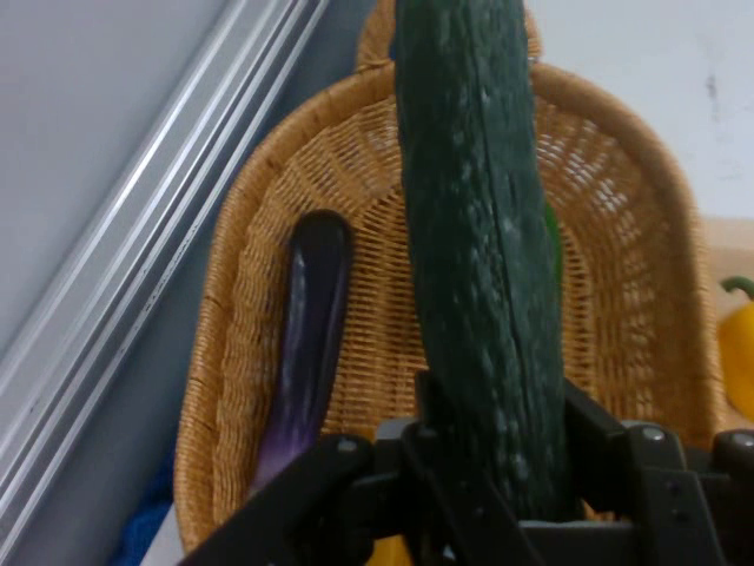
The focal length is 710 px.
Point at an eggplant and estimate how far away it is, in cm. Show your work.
Pixel: (321, 241)
Edge pixels: (281, 350), (337, 359)
Size in pixels = √((337 − 281)² + (359 − 350)²) = 57 px
Real size ≈ 3.2 cm
Distance = focal length × real size ÷ size in pixels = 710 × 3.2 ÷ 57 = 39.9 cm
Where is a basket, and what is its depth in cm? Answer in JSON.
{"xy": [640, 348], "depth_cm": 37.9}
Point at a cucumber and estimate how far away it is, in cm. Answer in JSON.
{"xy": [480, 247], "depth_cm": 14.0}
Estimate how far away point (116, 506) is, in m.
0.480
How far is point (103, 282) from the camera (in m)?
0.430
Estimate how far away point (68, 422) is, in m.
0.424
